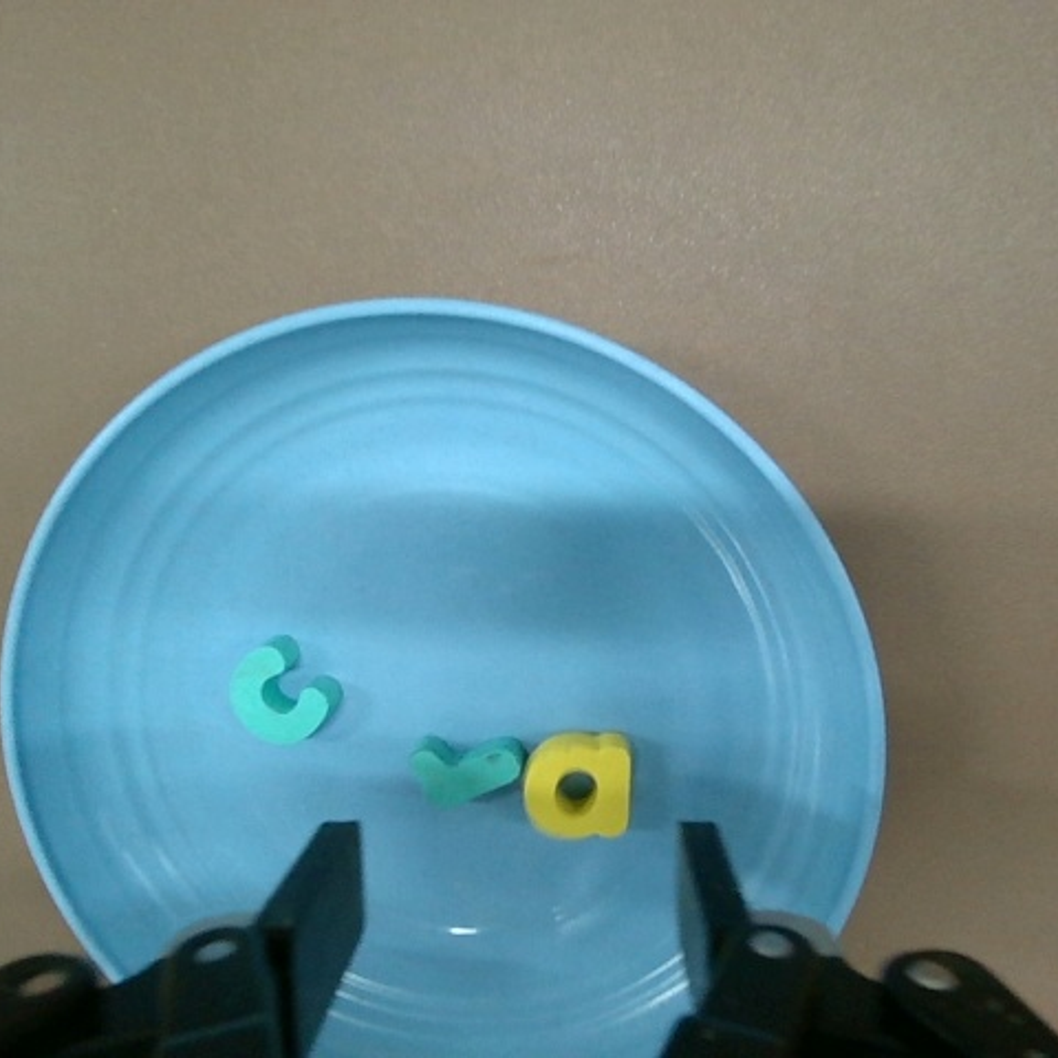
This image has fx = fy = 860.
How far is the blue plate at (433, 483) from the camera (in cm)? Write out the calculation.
True size: about 19.8 cm
Opposite edges: (1, 678), (878, 678)
Size in pixels = 878 - 1 = 877 px
Distance = focal length * true size / size in pixels = 860 * 19.8 / 877 = 19.4 cm
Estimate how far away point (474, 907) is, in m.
0.219
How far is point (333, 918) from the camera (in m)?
0.140
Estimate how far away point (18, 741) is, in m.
0.198
